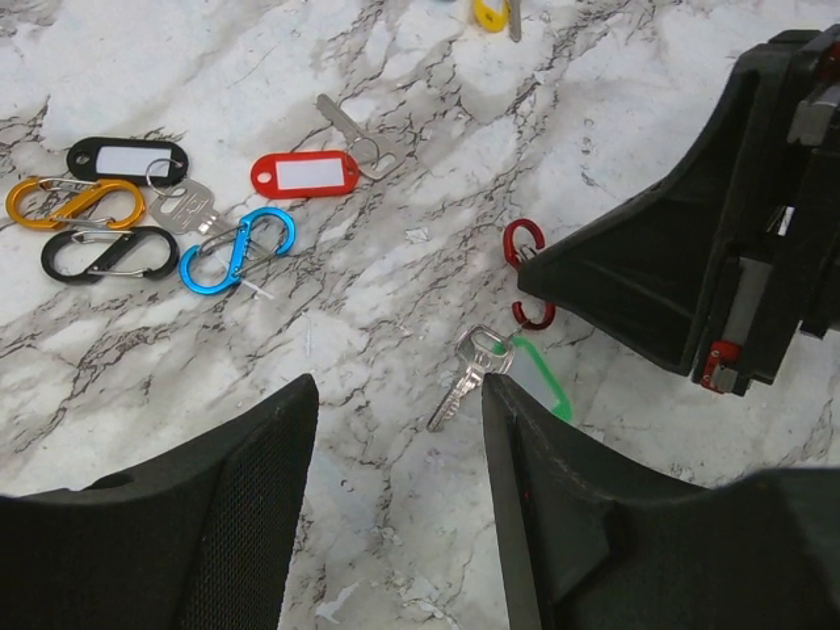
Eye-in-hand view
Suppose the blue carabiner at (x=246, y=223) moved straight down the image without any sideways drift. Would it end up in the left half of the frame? Yes.
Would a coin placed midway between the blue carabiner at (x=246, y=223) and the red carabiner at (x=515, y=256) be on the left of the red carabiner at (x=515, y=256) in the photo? Yes.
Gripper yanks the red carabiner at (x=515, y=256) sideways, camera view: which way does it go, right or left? Left.
